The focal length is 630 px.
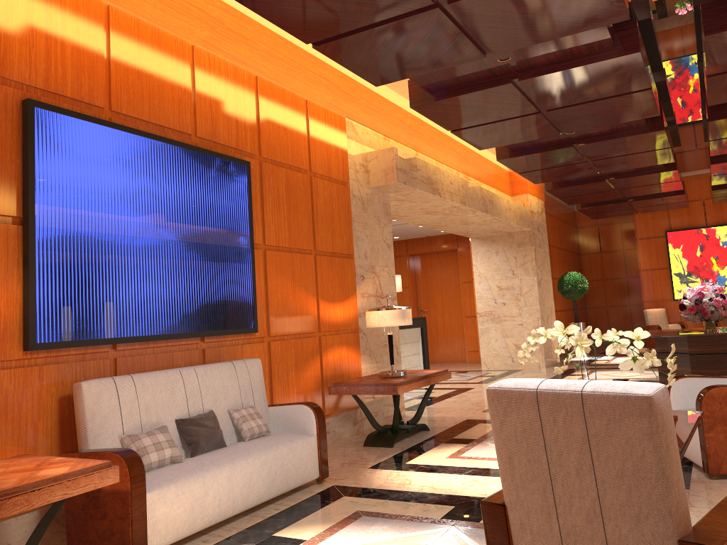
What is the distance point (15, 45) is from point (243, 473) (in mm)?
2891

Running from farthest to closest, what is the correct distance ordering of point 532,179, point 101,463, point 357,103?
point 532,179
point 357,103
point 101,463

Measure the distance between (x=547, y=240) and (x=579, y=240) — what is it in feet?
18.6

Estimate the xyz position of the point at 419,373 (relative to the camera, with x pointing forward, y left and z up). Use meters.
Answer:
(6.31, -0.57, -1.27)

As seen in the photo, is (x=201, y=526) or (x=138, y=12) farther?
(x=138, y=12)

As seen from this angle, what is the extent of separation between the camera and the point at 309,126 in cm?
638

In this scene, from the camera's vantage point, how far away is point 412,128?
8772 millimetres

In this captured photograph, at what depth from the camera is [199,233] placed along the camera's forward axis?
476 cm

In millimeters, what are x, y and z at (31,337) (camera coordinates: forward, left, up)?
(3499, 1846, -501)

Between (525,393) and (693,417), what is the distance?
2.32 m

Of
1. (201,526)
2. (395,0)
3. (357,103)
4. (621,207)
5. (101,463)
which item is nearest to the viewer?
(101,463)

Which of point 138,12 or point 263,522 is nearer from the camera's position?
point 263,522

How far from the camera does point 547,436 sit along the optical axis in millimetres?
1860

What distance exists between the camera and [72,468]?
111 inches

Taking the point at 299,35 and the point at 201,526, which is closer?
the point at 201,526

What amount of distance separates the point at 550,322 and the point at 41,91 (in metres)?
11.3

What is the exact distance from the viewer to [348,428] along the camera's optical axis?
6.47 meters

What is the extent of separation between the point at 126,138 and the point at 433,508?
313cm

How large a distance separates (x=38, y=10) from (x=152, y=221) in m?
1.46

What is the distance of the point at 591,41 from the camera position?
17.4 feet

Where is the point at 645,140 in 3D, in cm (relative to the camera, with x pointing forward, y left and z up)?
(833, -374, 141)

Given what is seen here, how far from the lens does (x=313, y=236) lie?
20.5ft

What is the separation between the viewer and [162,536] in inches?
130
